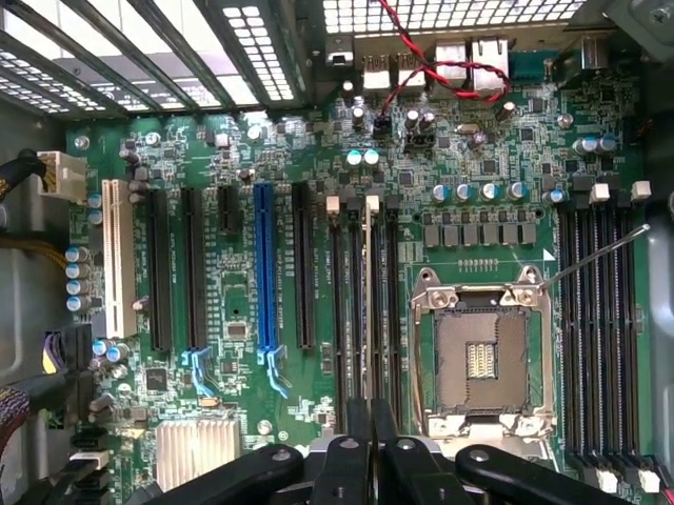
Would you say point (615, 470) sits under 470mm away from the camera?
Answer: yes
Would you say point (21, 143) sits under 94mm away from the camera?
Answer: no
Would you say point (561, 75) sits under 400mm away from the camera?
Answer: yes
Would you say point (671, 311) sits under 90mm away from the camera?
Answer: no
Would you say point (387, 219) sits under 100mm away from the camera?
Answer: no
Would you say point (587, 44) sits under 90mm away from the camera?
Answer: no
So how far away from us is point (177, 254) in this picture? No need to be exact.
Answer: 235mm
